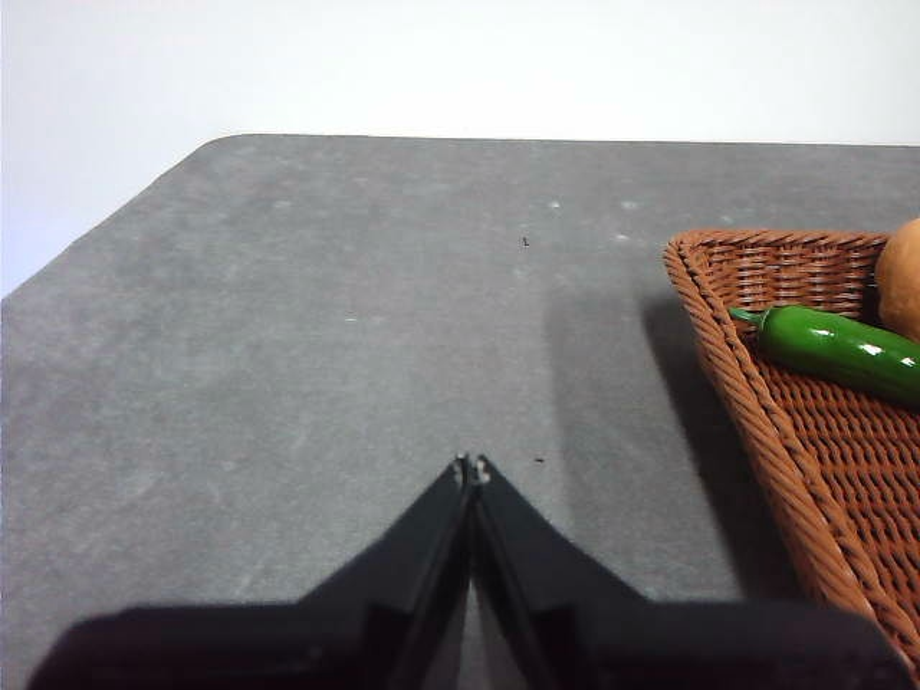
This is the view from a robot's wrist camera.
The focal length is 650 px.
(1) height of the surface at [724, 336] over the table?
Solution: 61 millimetres
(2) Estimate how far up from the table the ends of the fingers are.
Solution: 116 millimetres
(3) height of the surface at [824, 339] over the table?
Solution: 39 millimetres
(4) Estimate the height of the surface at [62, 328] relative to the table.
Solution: 0 millimetres
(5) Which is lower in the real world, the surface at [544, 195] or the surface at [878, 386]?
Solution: The surface at [544, 195]
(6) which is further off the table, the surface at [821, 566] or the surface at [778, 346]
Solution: The surface at [821, 566]
